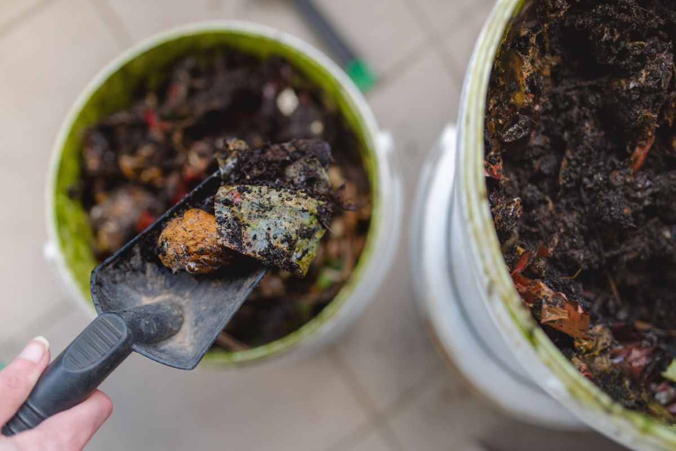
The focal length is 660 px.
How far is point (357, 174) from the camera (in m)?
0.54
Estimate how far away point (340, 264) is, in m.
0.55
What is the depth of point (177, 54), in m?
0.53
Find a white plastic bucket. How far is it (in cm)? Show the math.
Location: (347, 105)
Endpoints: (58, 134), (399, 220)
Size in the image = √((399 − 58)² + (220 − 134)²) = 352 px
True size ≈ 26.6 cm
Distance = focal length × true size ÷ size in the image = 660 × 26.6 ÷ 352 = 49.9 cm
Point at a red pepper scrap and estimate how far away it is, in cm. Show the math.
Location: (550, 302)
Endpoints: (514, 266), (590, 339)
Size in the image = √((590 − 514)² + (339 − 266)²) = 105 px
True size ≈ 5.7 cm
Distance = focal length × true size ÷ size in the image = 660 × 5.7 ÷ 105 = 35.8 cm
